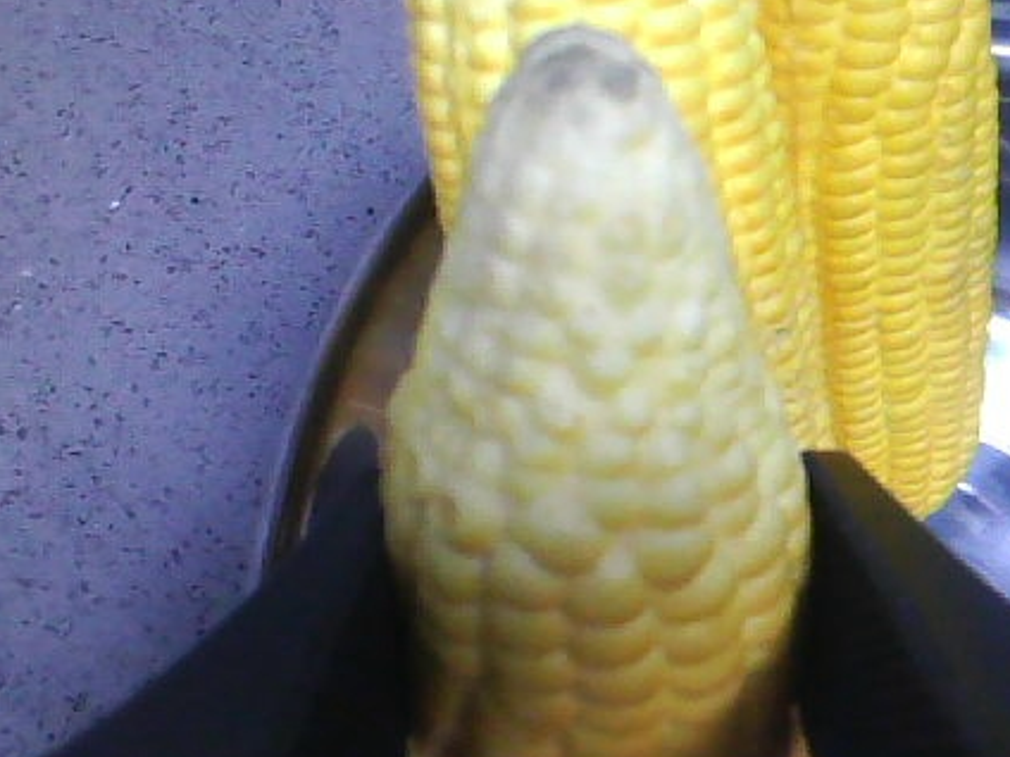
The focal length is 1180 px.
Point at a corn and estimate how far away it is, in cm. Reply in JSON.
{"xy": [601, 520], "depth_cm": 8.9}
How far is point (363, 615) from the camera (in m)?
0.09
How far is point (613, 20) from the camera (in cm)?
12.2
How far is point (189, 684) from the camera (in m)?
0.08
